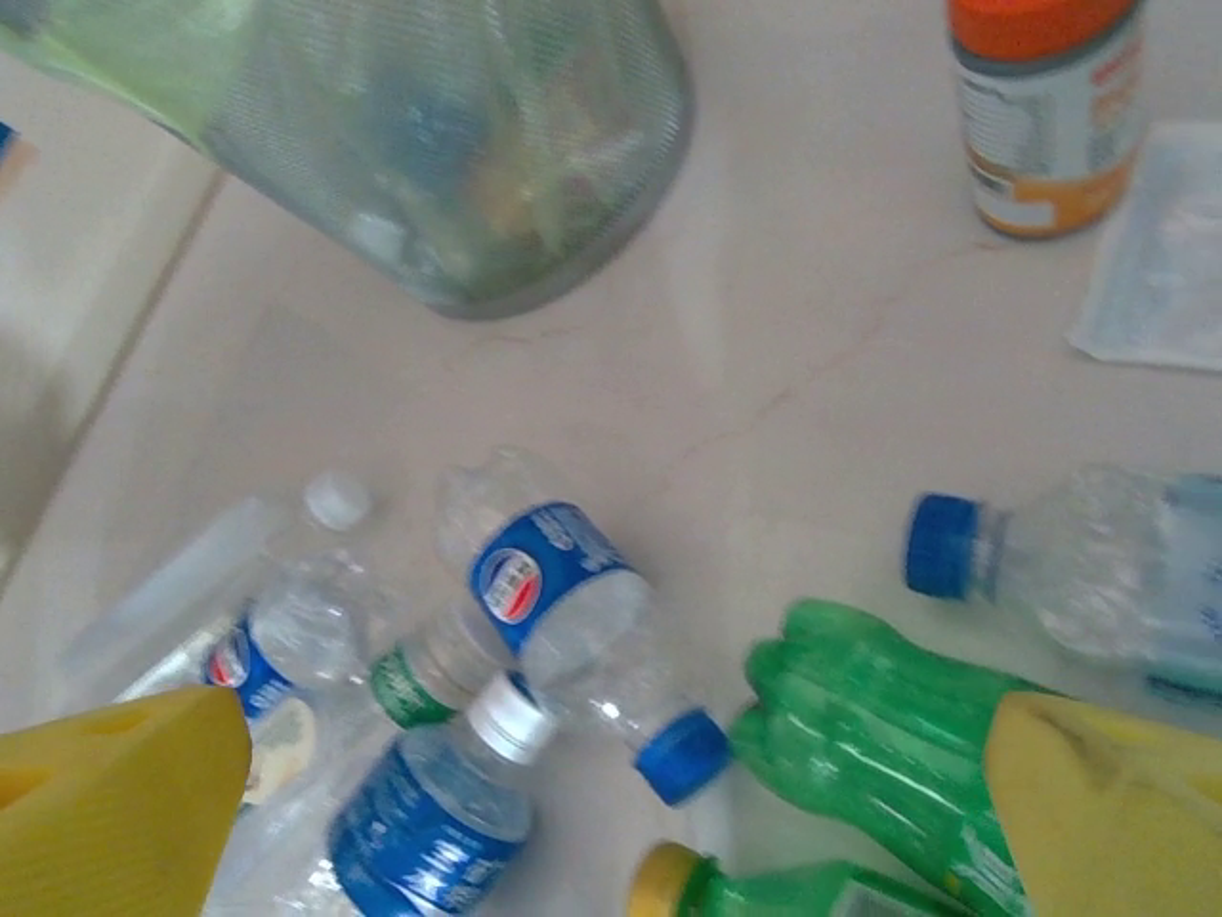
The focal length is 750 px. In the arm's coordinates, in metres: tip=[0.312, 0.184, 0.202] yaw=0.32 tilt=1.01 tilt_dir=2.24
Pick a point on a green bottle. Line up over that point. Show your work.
Green bottle: at (869, 736)
Going straight down, the gripper lands at: (855, 781)
Offset right in the image ≈ 0.006 m
Offset up in the image ≈ 0.011 m
Image right, in the arm's axes = (cos(yaw), sin(yaw)) = (cos(0.32), sin(0.32)) = (0.949, 0.315)
Image up, in the arm's axes = (-sin(yaw), cos(yaw)) = (-0.315, 0.949)
Move = offset right × image right + offset up × image up = 0.006 × (0.949, 0.315) + 0.011 × (-0.315, 0.949) = (0.002, 0.012) m
Goal = tip + move = (0.312, 0.184) + (0.002, 0.012) = (0.314, 0.196) m
Length of the move = √(0.002² + 0.012²) = 0.012 m
Lined up already (within 0.02 m)? 0.012 < 0.02, so yes
